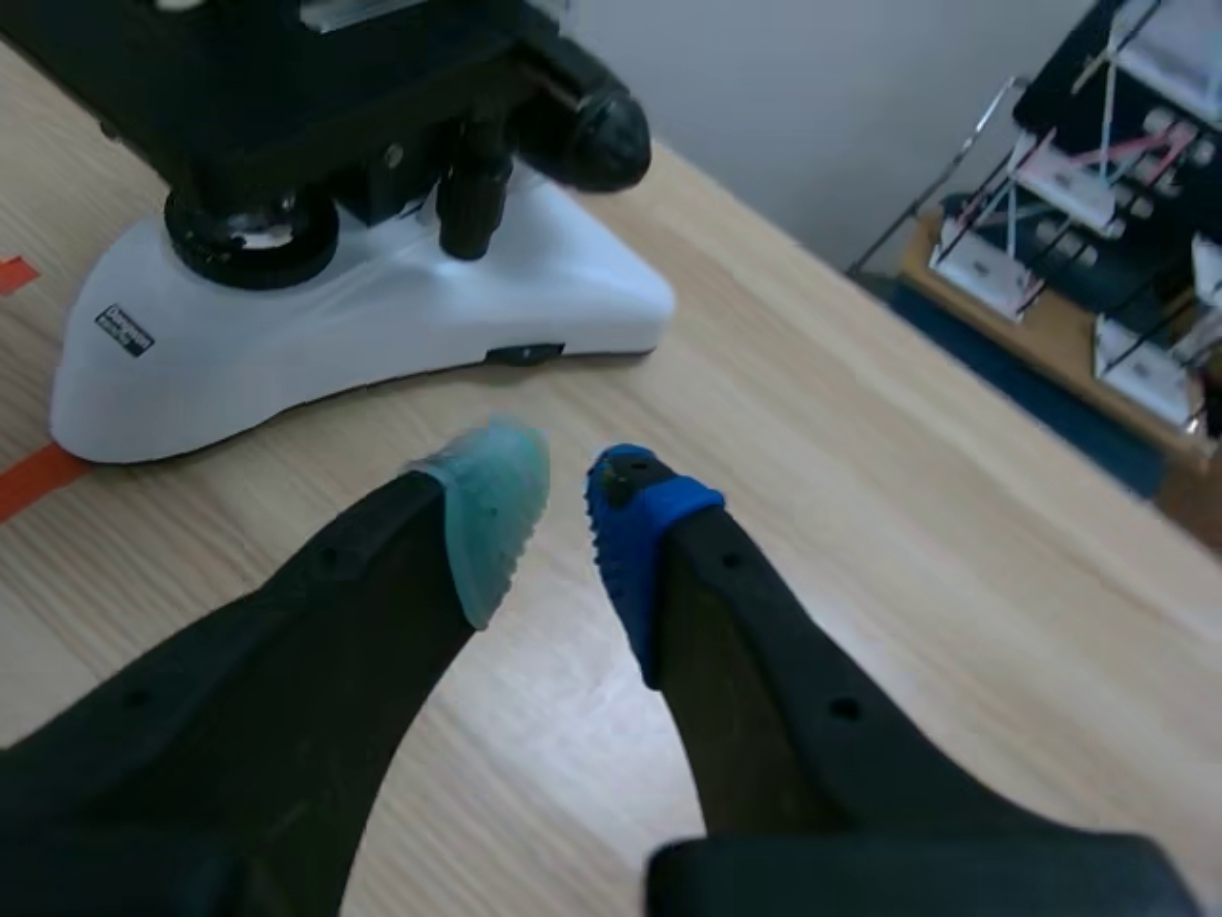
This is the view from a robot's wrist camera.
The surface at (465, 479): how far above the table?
roughly 22.8 centimetres
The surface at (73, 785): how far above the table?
roughly 25.5 centimetres
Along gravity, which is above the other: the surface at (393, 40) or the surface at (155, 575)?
the surface at (393, 40)
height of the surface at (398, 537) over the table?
roughly 23.4 centimetres
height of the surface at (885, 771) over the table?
roughly 26.9 centimetres
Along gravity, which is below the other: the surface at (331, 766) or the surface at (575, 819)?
the surface at (575, 819)
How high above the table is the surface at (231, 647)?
roughly 24.6 centimetres
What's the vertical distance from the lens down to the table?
roughly 32.3 centimetres
